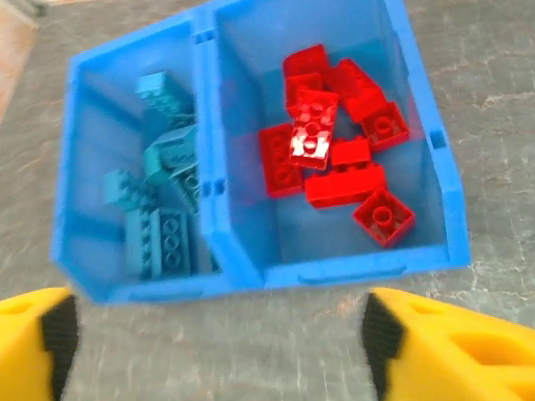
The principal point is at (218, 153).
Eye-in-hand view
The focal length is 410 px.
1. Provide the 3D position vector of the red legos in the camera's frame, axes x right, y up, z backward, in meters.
(0.080, 0.019, -0.344)
